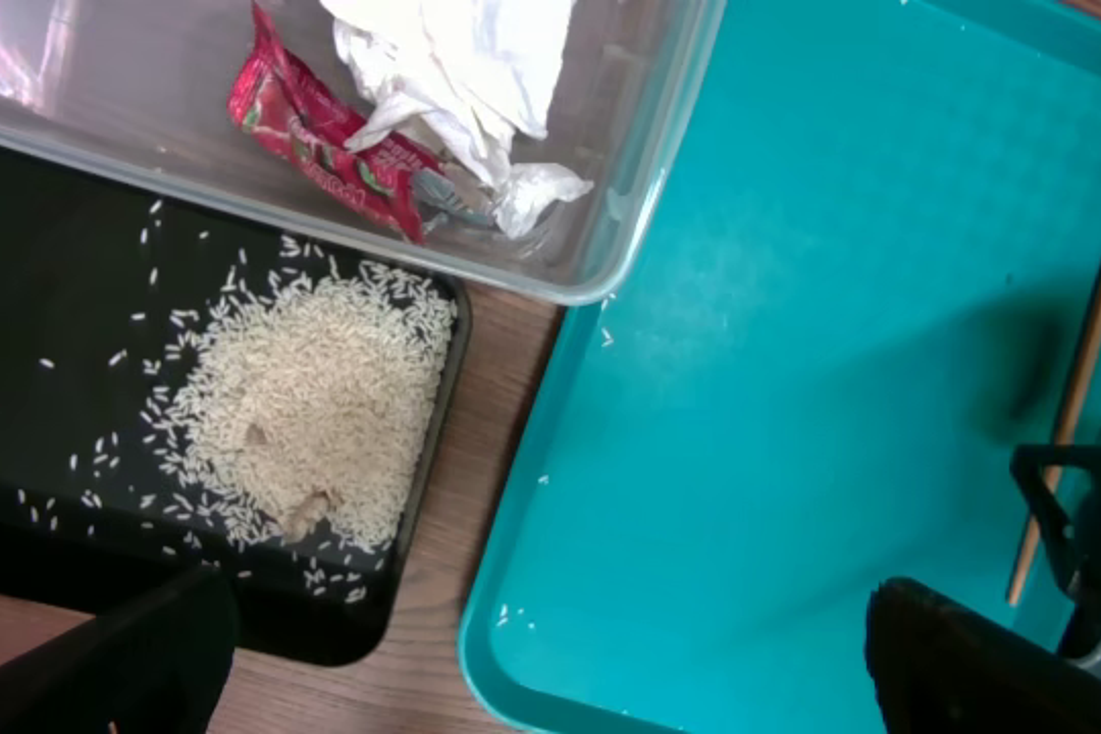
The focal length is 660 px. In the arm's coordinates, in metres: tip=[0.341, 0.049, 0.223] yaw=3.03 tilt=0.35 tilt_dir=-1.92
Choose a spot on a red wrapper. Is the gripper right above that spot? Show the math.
Red wrapper: at (288, 111)
Where the gripper would land: (514, 385)
Error right in the image ≈ -0.087 m
Error up in the image ≈ 0.113 m
Image right, in the arm's axes = (cos(yaw), sin(yaw)) = (cos(3.03), sin(3.03)) = (-0.994, 0.111)
Image up, in the arm's axes = (-sin(yaw), cos(yaw)) = (-0.111, -0.994)
Move = error right × image right + error up × image up = -0.087 × (-0.994, 0.111) + 0.113 × (-0.111, -0.994) = (0.074, -0.122) m
Goal = tip + move = (0.341, 0.049) + (0.074, -0.122) = (0.415, -0.073) m
Length of the move = √(0.074² + (-0.122)²) = 0.143 m
Lined up (within 0.02 m)? 0.143 ≥ 0.02, so no
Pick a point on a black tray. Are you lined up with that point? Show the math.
Black tray: at (25, 227)
Where the gripper would land: (514, 385)
Error right in the image ≈ -0.219 m
Error up in the image ≈ 0.073 m
Image right, in the arm's axes = (cos(yaw), sin(yaw)) = (cos(3.03), sin(3.03)) = (-0.994, 0.111)
Image up, in the arm's axes = (-sin(yaw), cos(yaw)) = (-0.111, -0.994)
Move = error right × image right + error up × image up = -0.219 × (-0.994, 0.111) + 0.073 × (-0.111, -0.994) = (0.210, -0.097) m
Goal = tip + move = (0.341, 0.049) + (0.210, -0.097) = (0.551, -0.048) m
Length of the move = √(0.210² + (-0.097)²) = 0.231 m
Lined up (within 0.02 m)? 0.231 ≥ 0.02, so no
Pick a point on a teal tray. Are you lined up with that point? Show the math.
Teal tray: at (790, 400)
Where the gripper would land: (514, 385)
Error right in the image ≈ 0.138 m
Error up in the image ≈ -0.008 m
Image right, in the arm's axes = (cos(yaw), sin(yaw)) = (cos(3.03), sin(3.03)) = (-0.994, 0.111)
Image up, in the arm's axes = (-sin(yaw), cos(yaw)) = (-0.111, -0.994)
Move = error right × image right + error up × image up = 0.138 × (-0.994, 0.111) + (-0.008) × (-0.111, -0.994) = (-0.136, 0.023) m
Goal = tip + move = (0.341, 0.049) + (-0.136, 0.023) = (0.205, 0.072) m
Length of the move = √((-0.136)² + 0.023²) = 0.138 m
Lined up (within 0.02 m)? 0.138 ≥ 0.02, so no
